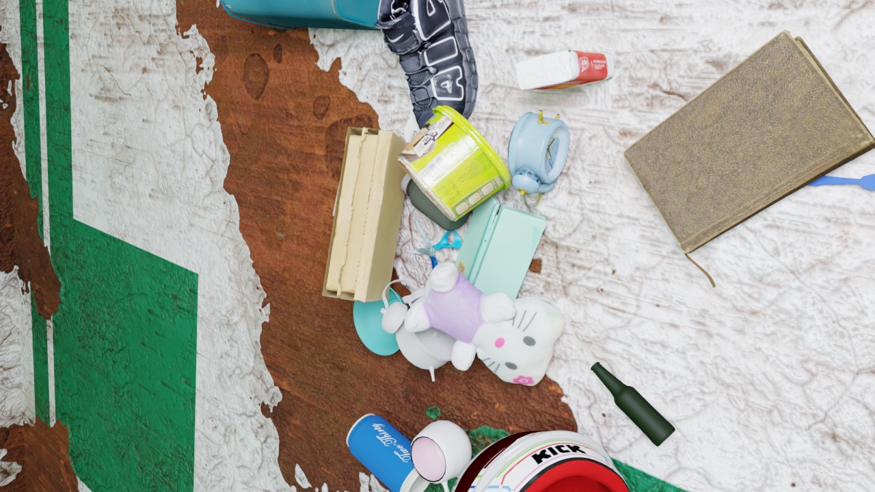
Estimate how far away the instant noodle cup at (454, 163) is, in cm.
84.4
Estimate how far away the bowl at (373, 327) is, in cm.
104.1
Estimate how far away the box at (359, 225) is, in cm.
94.7
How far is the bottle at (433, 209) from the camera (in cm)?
94.3
